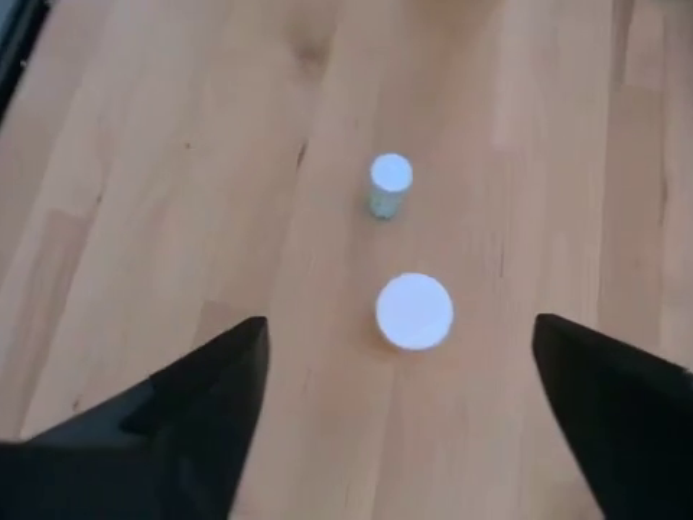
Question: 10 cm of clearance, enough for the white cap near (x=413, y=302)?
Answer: yes

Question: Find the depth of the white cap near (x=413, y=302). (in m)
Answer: 0.27 m

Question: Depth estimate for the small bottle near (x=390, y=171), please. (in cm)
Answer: 30 cm

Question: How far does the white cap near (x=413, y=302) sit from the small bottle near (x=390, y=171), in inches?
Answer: 3 in

